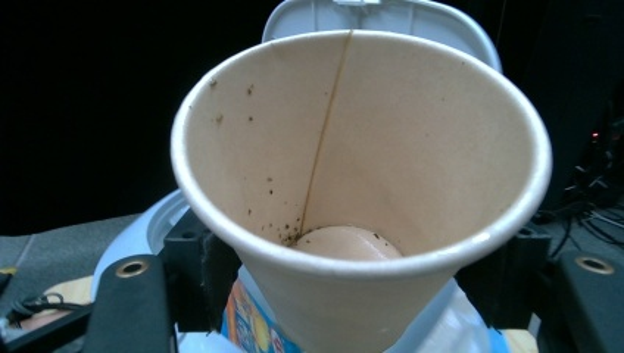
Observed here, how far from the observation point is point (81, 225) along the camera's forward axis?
5.228 ft

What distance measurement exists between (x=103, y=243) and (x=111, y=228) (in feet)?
0.313

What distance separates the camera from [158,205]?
0.223m

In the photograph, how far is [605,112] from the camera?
4.398 feet

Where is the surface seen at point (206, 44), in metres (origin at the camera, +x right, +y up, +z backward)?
(-0.409, 0.514, -1.246)

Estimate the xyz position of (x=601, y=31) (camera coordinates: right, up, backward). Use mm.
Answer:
(984, 491, -1082)

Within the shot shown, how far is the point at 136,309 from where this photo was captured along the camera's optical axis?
0.177 feet

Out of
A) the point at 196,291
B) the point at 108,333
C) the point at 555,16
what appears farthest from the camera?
the point at 555,16

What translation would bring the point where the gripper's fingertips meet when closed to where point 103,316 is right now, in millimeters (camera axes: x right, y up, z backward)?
(-43, -17, 60)

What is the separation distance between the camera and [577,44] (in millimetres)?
1118

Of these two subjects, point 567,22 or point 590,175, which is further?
point 590,175

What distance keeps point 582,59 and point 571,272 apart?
148.1cm

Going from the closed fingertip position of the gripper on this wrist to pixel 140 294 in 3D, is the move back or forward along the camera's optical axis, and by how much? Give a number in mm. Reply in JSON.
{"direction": "back", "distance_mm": 55}

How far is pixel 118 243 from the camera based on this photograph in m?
0.195

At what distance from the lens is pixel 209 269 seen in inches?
2.76

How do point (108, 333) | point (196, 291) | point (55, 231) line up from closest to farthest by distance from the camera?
point (108, 333) < point (196, 291) < point (55, 231)

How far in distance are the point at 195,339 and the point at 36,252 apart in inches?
71.33

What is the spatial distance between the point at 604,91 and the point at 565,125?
158 mm

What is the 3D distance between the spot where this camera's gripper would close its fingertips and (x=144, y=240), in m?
0.140

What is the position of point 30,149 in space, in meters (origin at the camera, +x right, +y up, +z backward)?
(-1.134, 0.108, -1.279)

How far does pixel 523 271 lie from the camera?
0.224 feet

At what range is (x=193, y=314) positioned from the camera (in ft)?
0.238

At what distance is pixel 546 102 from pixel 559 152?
0.236 meters

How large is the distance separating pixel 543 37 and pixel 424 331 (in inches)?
54.30

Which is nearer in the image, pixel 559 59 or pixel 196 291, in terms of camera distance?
pixel 196 291

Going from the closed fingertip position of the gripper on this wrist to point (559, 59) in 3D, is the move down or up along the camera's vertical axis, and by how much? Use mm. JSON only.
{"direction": "up", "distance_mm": 432}

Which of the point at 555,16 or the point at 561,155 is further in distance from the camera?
the point at 561,155
